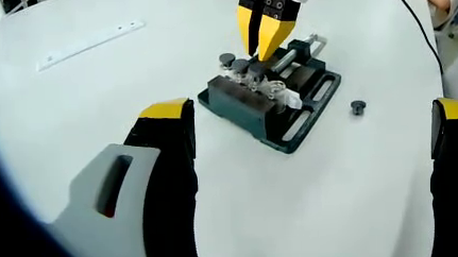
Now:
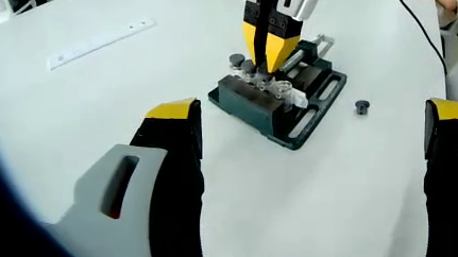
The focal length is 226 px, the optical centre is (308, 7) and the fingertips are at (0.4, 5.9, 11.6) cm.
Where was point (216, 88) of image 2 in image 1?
[205, 90]
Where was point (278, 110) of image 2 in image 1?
[271, 112]
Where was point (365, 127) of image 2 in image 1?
[361, 128]
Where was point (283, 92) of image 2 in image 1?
[275, 93]
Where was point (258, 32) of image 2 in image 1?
[254, 16]
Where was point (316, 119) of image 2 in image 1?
[310, 121]
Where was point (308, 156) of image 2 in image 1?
[304, 159]
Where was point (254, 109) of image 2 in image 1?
[246, 111]
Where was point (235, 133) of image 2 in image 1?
[226, 136]
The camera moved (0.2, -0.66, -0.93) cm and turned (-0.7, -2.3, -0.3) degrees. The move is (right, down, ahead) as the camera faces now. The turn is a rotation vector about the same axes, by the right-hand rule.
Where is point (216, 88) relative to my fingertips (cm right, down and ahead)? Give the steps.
Match in image 1: (205, 90)
Lens distortion: too large to triangulate
Estimated depth ≈ 27.9 cm
Right of the camera ≈ -12.7 cm
Down from the camera ≈ 11.3 cm
From the fingertips = (right, down, depth) − fingertips = (-12.7, 11.3, 27.9) − (0.4, 5.9, 11.6) = (-13.1, 5.4, 16.3) cm
Would closing now pinch that exact spot? no
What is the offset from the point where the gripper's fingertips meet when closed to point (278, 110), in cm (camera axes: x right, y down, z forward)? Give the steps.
Match in image 1: (271, 112)
Lens distortion: too large to triangulate
Estimated depth ≈ 21.7 cm
Right of the camera ≈ -3.1 cm
Down from the camera ≈ 10.9 cm
From the fingertips = (right, down, depth) − fingertips = (-3.1, 10.9, 21.7) − (0.4, 5.9, 11.6) = (-3.5, 5.0, 10.1) cm
Would closing now pinch that exact spot? no
